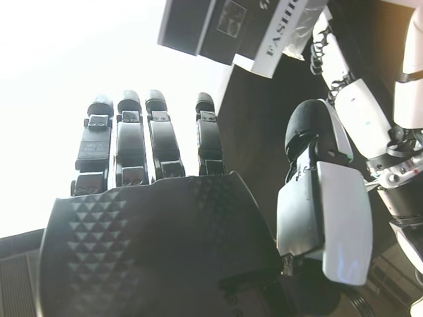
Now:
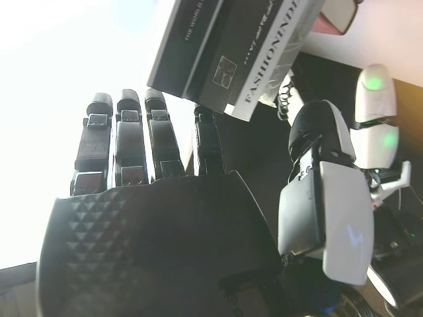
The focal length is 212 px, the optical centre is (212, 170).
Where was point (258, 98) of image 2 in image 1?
[283, 50]
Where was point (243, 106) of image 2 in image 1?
[264, 60]
